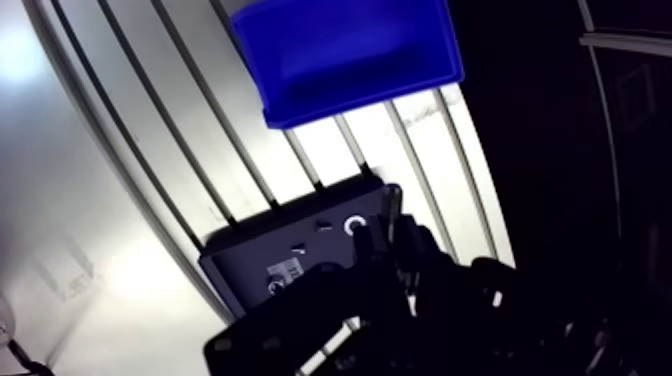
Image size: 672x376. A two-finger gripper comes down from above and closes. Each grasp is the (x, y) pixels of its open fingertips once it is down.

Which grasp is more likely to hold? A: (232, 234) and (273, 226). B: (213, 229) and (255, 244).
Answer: B

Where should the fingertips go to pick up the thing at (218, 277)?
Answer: [[261, 212], [284, 232]]

